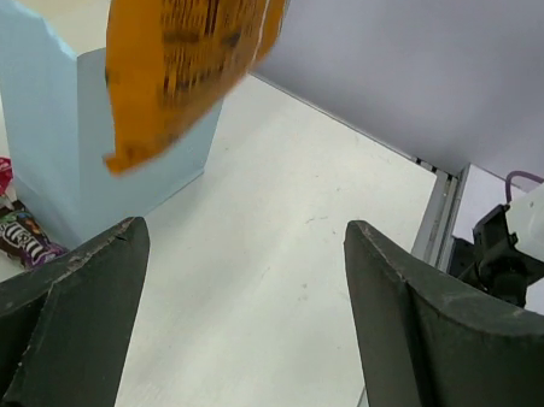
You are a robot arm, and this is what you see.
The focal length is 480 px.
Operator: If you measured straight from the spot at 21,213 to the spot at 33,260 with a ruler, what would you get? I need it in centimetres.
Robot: They're about 7.1 centimetres apart.
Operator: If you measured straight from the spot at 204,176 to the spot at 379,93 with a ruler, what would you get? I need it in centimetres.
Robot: They're about 34.9 centimetres apart.
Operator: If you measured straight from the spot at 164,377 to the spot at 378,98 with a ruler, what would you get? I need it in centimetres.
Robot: They're about 56.4 centimetres apart.
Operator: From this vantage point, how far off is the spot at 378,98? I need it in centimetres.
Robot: Approximately 80.5 centimetres.
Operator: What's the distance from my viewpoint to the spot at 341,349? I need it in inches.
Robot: Around 21.4 inches.
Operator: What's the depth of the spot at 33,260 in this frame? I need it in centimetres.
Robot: Around 47.2 centimetres.
